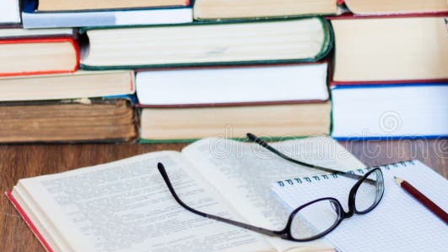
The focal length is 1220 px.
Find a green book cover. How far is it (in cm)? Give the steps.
Location: (207, 52)
Edge pixels: (83, 50), (331, 40)
Span in pixels = √((331 - 83)² + (50 - 40)²) = 248 px
Real span ≈ 24.3 cm
Distance = focal length × real span / span in pixels = 1220 × 24.3 / 248 = 119.5 cm
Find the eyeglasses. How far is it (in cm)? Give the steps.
Location: (312, 210)
Edge pixels: (179, 204), (381, 199)
Span in pixels = √((381 - 179)² + (204 - 199)²) = 202 px
Real span ≈ 17.7 cm
Distance = focal length × real span / span in pixels = 1220 × 17.7 / 202 = 106.9 cm
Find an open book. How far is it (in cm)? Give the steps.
Location: (154, 228)
Edge pixels: (38, 236), (362, 165)
Span in pixels = √((362 - 38)² + (236 - 165)²) = 332 px
Real span ≈ 28.9 cm
Distance = focal length × real span / span in pixels = 1220 × 28.9 / 332 = 106.2 cm
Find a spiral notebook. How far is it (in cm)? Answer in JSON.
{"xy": [419, 234], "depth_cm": 104.0}
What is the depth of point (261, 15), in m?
1.180
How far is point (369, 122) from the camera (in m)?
1.238
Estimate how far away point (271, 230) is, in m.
1.038
